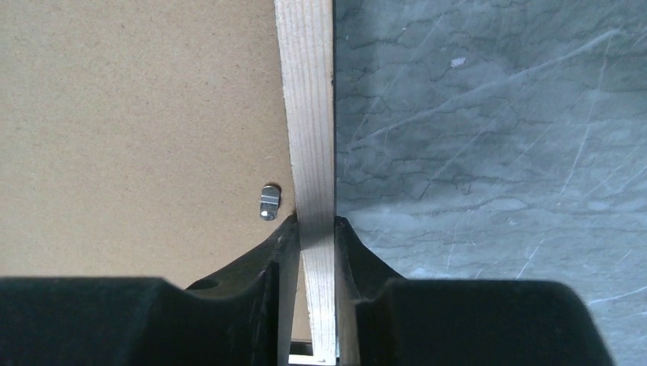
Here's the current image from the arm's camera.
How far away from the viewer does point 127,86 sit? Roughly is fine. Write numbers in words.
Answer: twelve centimetres
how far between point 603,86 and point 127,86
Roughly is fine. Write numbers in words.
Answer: seventeen centimetres
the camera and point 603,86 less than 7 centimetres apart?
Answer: nope
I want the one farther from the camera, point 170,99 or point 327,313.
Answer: point 327,313
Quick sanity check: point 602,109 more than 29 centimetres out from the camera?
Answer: nope
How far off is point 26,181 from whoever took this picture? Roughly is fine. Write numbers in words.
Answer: fifteen centimetres
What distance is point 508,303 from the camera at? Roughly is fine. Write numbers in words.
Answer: three centimetres
